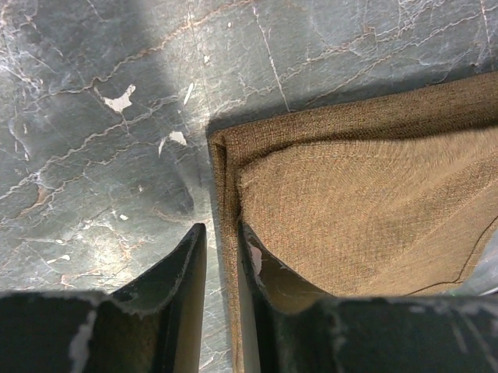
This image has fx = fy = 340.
Does the extended centerline of the gripper come within 3.4 centimetres of the cloth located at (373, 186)? Write 1 for yes and 0 for no.

0

